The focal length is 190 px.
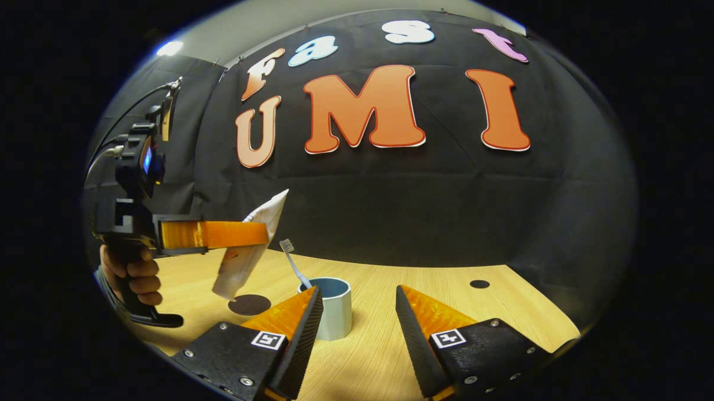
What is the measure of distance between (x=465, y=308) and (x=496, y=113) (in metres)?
0.477

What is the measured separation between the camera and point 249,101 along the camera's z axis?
1.771ft

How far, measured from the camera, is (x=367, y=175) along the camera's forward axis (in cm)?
45.4

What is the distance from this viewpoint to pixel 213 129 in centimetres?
55.0

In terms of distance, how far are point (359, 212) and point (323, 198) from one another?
10.8cm

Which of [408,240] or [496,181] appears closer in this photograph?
[496,181]

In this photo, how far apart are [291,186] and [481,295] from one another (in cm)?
57.0

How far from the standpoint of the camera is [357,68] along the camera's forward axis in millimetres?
397

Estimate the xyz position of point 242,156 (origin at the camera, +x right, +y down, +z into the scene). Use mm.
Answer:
(-419, -189, 582)

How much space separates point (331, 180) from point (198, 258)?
53.3 cm

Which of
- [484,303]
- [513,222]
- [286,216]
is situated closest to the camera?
[484,303]

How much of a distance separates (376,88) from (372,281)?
526 mm

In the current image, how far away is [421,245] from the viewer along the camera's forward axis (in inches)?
17.57

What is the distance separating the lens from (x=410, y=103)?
14.89 inches

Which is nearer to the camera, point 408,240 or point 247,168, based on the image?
point 408,240

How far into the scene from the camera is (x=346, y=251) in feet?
1.704

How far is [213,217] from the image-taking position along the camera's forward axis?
580 mm

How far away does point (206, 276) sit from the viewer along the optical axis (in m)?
0.324

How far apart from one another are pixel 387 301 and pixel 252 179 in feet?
1.936

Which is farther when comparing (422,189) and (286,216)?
(286,216)

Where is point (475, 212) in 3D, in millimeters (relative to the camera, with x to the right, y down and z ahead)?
(282, 30, 385)

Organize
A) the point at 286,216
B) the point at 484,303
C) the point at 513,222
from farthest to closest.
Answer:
the point at 286,216 > the point at 513,222 > the point at 484,303

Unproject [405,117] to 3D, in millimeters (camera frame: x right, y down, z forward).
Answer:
(112, -220, 390)
